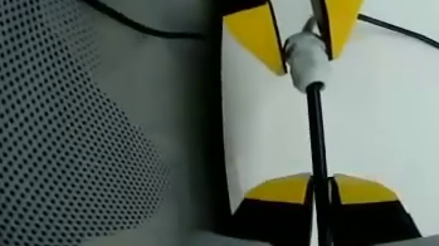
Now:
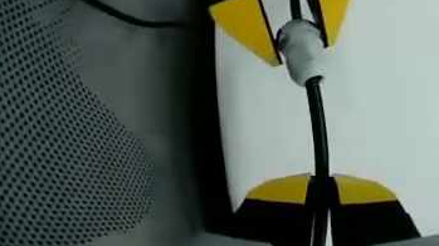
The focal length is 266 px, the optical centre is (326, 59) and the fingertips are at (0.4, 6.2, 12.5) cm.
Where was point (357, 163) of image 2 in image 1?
[361, 167]
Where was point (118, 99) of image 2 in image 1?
[128, 101]
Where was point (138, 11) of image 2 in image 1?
[150, 19]
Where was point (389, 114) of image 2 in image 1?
[395, 122]
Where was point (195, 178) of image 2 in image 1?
[204, 180]
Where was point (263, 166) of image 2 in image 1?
[268, 171]
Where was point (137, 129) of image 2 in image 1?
[148, 132]
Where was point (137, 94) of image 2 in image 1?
[147, 99]
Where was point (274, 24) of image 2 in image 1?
[284, 35]
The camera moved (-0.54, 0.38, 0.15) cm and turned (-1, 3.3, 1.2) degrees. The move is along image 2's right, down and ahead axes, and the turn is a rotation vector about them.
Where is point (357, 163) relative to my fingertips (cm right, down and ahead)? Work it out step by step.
In image 1: (361, 167)
Lens distortion: small
Corrected for the turn = (361, 167) rotated by (1, -3.3, -1.2) degrees = (348, 160)
Parallax in x = 348 − 357 = -9 px, too small to triangulate
Depth ≈ 21.3 cm
Right of the camera ≈ 2.7 cm
Down from the camera ≈ 8.9 cm
From the fingertips = (right, down, depth) − fingertips = (2.7, 8.9, 21.3) − (0.4, 6.2, 12.5) = (2.3, 2.7, 8.8) cm
Would closing now pinch that exact spot? no
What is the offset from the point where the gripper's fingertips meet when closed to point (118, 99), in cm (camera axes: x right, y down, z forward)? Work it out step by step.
In image 1: (128, 101)
Lens distortion: too large to triangulate
Depth ≈ 16.3 cm
Right of the camera ≈ -16.5 cm
Down from the camera ≈ 3.2 cm
From the fingertips = (right, down, depth) − fingertips = (-16.5, 3.2, 16.3) − (0.4, 6.2, 12.5) = (-16.9, -3.0, 3.8) cm
Would closing now pinch that exact spot? no
